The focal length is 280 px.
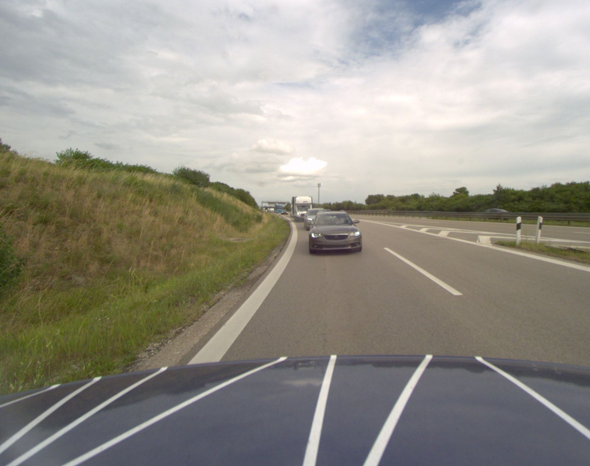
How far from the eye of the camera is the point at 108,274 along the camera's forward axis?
844 cm

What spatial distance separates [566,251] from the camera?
7.60m

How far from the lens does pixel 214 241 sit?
1493 cm

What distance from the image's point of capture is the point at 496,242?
10.6 meters

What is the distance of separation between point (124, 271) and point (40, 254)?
1802 millimetres

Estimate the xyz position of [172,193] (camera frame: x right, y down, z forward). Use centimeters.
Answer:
(-769, -260, 1961)

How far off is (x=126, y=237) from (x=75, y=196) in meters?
2.57

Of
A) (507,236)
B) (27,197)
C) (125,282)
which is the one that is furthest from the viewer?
(507,236)

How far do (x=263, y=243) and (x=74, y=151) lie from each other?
1344 inches

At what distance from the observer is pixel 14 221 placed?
8.21 meters

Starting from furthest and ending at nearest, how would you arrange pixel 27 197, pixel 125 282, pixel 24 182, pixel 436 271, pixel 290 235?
1. pixel 290 235
2. pixel 24 182
3. pixel 27 197
4. pixel 125 282
5. pixel 436 271

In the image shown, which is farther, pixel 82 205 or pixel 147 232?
pixel 147 232

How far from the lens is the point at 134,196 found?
49.5 ft

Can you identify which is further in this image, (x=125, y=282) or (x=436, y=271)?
(x=125, y=282)

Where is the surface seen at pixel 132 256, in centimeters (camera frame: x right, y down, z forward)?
(-493, 68, 973)

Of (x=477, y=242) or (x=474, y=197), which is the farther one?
(x=474, y=197)

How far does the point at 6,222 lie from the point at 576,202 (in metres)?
50.9

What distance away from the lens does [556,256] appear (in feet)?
23.8

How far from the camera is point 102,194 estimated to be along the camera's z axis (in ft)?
41.3

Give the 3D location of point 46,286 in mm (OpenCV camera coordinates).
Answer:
(-5105, 1079, 6852)

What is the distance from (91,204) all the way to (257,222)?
23401mm

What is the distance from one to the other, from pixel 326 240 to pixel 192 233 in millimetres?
8104

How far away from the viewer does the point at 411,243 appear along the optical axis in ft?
40.2
